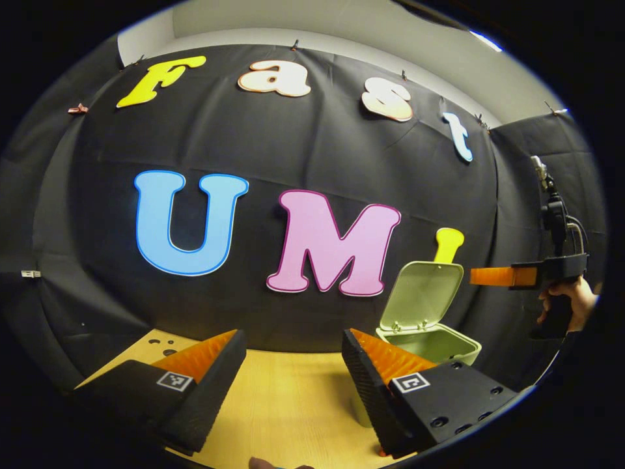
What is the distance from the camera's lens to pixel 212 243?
1.536ft

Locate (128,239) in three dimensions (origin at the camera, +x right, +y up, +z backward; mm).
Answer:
(-502, -11, -406)

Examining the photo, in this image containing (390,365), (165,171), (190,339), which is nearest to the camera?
(390,365)

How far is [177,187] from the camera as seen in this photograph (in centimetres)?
42.7

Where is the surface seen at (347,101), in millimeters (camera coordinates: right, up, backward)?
(121, 475, -524)

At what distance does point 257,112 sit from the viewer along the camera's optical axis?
0.47 m

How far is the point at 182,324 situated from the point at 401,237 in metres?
0.75

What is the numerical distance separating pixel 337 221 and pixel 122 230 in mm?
606

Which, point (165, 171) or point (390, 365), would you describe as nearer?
point (390, 365)

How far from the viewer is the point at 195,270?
1.531 ft

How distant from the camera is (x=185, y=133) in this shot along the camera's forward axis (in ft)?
1.37

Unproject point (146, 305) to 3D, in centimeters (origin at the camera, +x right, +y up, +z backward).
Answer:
(-50.9, -24.9, -45.9)

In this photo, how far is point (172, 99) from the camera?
0.39 m

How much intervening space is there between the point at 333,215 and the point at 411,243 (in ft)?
0.91

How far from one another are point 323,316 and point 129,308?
64.9cm

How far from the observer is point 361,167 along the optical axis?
1.799 feet

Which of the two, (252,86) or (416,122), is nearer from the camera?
(252,86)

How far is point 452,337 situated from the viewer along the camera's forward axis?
341 mm

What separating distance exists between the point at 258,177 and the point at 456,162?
0.73m

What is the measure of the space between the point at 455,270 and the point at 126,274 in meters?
0.90

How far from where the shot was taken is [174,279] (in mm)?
464

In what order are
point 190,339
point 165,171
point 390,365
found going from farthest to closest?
1. point 190,339
2. point 165,171
3. point 390,365
